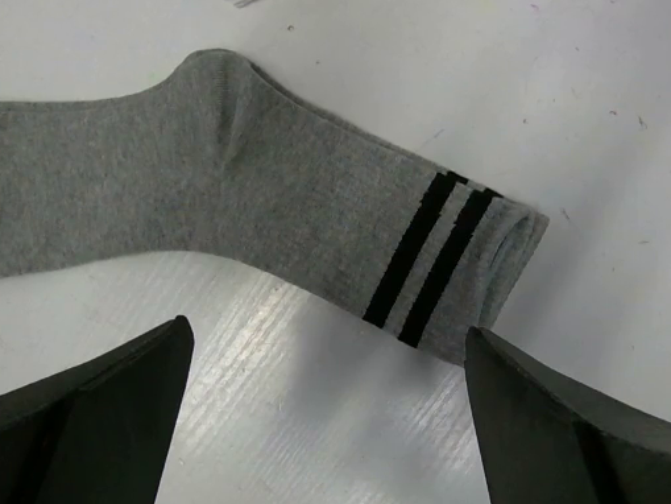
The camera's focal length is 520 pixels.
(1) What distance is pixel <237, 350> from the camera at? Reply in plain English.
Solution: Roughly 252 millimetres.
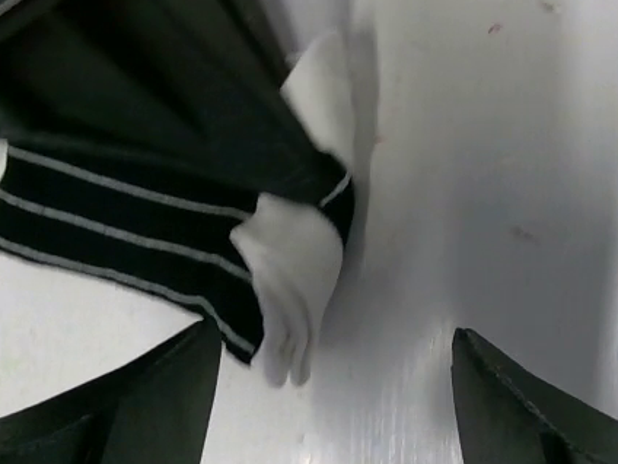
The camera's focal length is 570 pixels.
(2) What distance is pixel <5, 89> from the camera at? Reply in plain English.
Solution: Roughly 147 millimetres.
